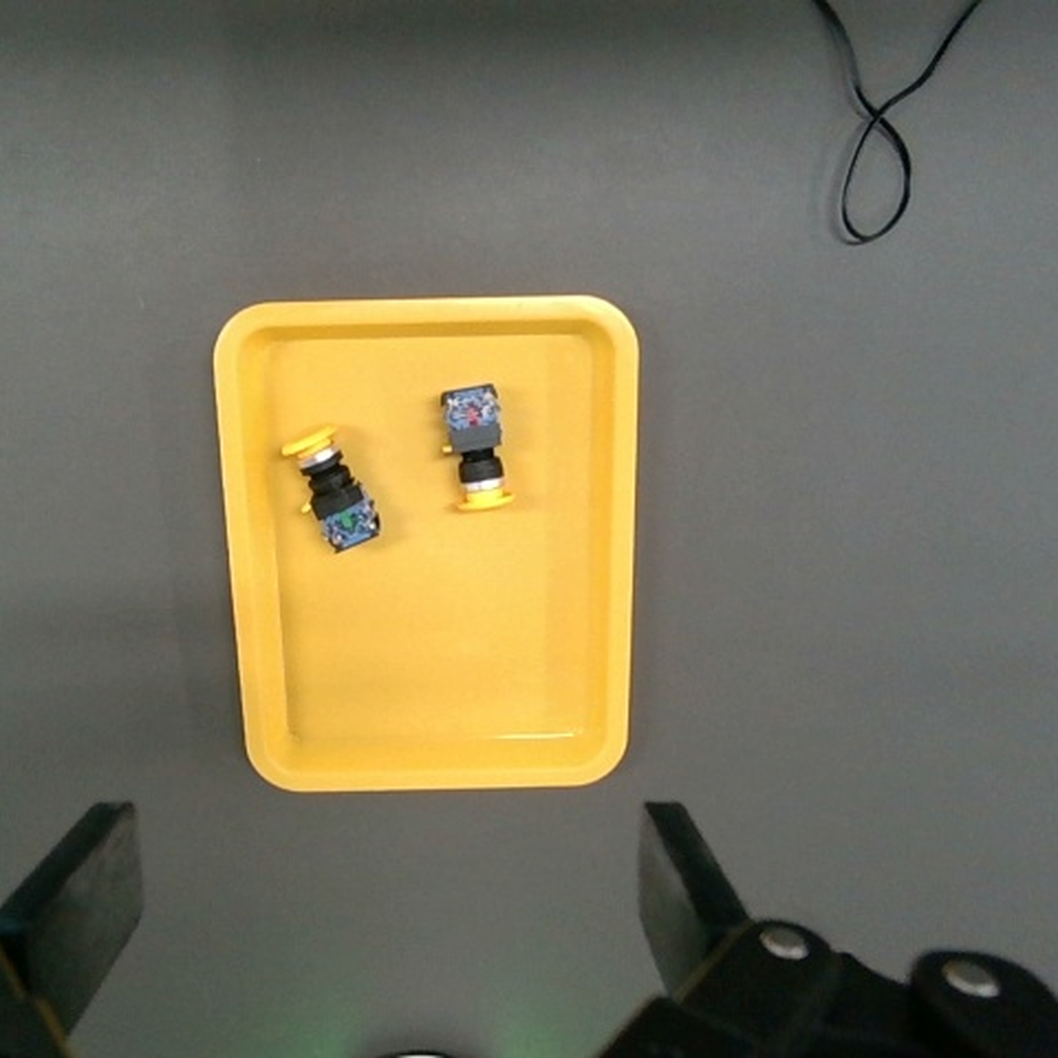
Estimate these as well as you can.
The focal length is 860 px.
<question>I'm wondering whether the yellow tray is less wide than 60 cm. Answer yes or no.</question>
<answer>Yes.</answer>
